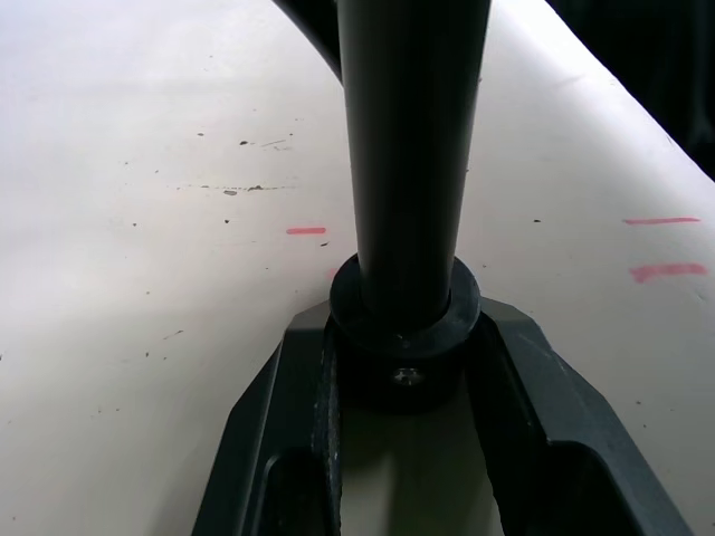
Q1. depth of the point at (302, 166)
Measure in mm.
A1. about 148 millimeters

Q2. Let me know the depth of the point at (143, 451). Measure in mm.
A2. about 85 millimeters

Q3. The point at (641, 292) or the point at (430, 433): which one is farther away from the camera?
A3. the point at (641, 292)

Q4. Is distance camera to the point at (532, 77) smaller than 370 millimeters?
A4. yes

